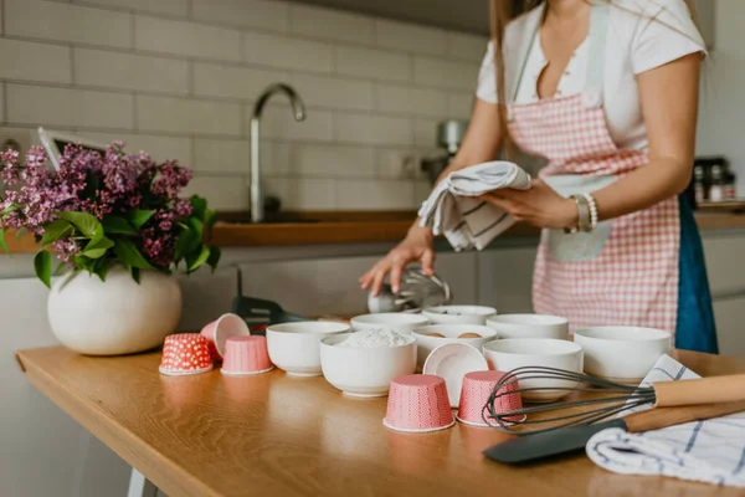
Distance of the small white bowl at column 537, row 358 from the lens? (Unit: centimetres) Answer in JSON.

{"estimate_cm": 130.3}

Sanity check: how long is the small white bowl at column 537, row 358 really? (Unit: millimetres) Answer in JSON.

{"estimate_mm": 117}

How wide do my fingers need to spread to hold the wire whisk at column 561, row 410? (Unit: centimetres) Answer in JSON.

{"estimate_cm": 6.3}

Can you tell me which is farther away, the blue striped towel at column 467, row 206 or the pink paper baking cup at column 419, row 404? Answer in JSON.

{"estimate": "blue striped towel"}

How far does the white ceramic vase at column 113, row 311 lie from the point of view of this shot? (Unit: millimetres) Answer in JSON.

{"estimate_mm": 1702}

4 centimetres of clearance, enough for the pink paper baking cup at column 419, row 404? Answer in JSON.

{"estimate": false}

